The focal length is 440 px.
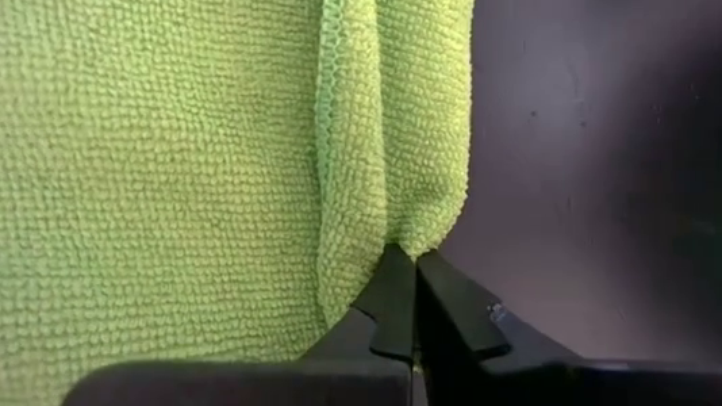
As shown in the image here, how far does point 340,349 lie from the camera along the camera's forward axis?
61 millimetres

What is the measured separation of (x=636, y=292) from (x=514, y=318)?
0.124 meters

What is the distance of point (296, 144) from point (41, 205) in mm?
57

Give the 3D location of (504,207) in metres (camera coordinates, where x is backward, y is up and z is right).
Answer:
(-0.145, -0.002, 0.048)

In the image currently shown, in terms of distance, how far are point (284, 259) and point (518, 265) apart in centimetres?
8.0

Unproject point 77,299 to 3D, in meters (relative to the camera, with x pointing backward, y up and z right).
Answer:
(-0.090, -0.020, -0.058)

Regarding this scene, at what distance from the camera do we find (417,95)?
0.375 feet

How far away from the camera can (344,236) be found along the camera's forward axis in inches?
4.30

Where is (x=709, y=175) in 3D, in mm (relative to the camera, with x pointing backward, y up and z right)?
(-185, 12, 152)

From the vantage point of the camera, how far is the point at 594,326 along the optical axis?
0.508 ft

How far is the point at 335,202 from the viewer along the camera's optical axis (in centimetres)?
11.0

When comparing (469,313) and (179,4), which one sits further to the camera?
(179,4)

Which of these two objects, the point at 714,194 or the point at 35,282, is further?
the point at 714,194

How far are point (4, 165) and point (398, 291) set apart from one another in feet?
0.267

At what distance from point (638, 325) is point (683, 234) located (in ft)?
0.148

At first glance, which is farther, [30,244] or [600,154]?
[600,154]

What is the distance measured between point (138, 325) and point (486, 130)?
115 mm

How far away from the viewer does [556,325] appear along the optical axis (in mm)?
149

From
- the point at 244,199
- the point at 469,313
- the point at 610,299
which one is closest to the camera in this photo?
the point at 469,313

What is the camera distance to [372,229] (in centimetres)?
10.9

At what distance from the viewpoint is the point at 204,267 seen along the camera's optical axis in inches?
4.01

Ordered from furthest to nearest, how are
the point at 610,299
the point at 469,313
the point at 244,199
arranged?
1. the point at 610,299
2. the point at 244,199
3. the point at 469,313

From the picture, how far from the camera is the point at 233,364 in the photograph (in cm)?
3.6
